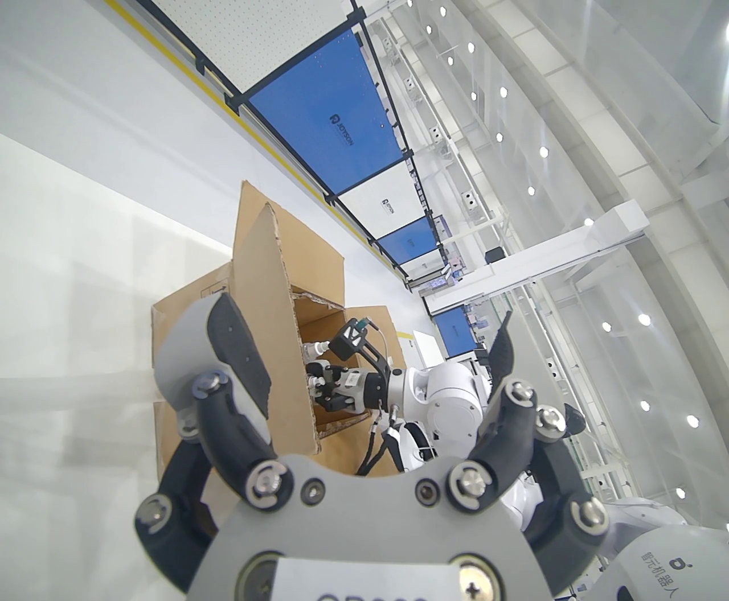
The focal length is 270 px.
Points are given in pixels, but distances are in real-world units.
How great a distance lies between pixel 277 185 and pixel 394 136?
1338 millimetres

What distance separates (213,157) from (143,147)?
1.634ft

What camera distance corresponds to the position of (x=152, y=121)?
1.26 meters

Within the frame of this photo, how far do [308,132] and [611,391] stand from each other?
994.5 cm

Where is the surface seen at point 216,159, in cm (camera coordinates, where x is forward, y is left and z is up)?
(164.5, 96.4, 87.7)

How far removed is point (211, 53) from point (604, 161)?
27.235ft

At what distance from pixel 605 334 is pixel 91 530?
33.724 feet

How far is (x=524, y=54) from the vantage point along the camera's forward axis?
7.12 m

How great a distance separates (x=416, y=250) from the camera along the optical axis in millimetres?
5289

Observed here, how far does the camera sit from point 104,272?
0.34 metres

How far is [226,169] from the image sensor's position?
5.578 feet

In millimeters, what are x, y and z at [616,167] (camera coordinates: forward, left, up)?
(6134, -5871, 3213)

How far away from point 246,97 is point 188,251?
2216 mm

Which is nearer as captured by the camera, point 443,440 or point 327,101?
point 443,440

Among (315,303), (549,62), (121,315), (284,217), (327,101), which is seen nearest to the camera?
(121,315)

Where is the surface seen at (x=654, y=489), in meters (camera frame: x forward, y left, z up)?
(6.664, -7.829, -5.254)

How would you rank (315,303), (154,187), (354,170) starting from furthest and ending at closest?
(354,170)
(154,187)
(315,303)

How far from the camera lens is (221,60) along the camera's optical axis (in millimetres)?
1741

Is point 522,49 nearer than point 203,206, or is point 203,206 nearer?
point 203,206

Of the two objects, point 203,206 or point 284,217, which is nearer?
point 284,217

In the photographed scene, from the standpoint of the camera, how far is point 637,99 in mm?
5701

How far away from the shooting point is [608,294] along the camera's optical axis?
745.7cm

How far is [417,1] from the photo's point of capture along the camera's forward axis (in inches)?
322.74
